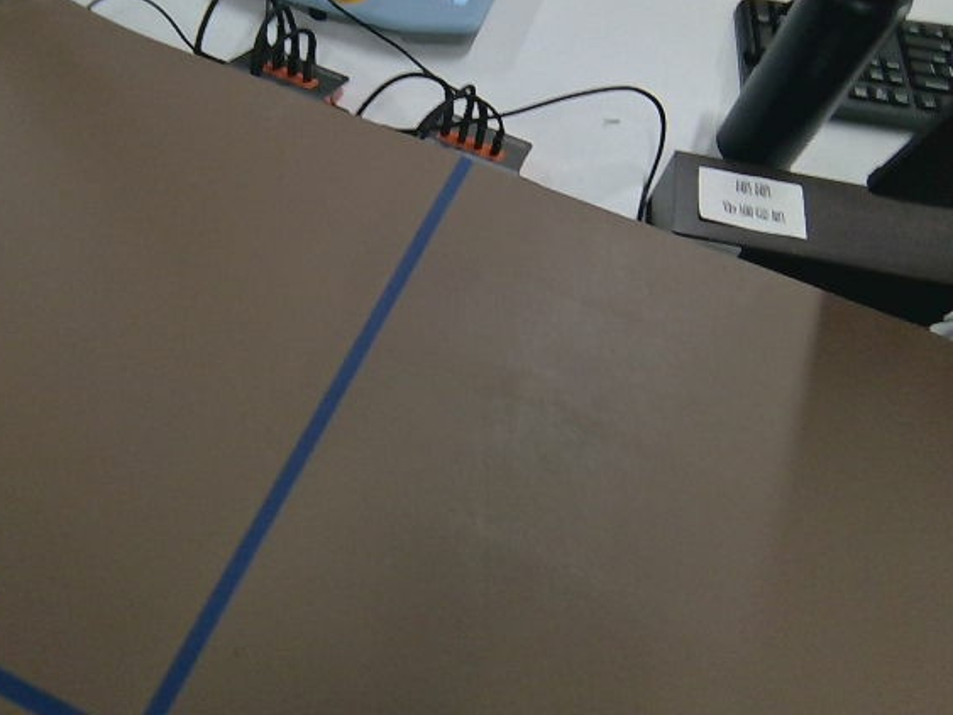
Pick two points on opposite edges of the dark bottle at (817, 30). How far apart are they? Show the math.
True size ≈ 6.2 cm
Opposite edges: (788, 13), (868, 60)
Apparent size = sqrt((868 - 788)^2 + (60 - 13)^2) = 93 px
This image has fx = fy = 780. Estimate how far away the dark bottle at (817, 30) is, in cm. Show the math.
Depth = focal length * true size / apparent size = 780 * 6.2 / 93 = 52.0 cm
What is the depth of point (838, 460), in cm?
44.4
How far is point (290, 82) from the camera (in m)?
0.621
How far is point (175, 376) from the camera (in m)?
0.440
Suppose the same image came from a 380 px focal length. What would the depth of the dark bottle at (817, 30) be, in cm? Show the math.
Depth = focal length * true size / apparent size = 380 * 6.2 / 93 = 25.3 cm
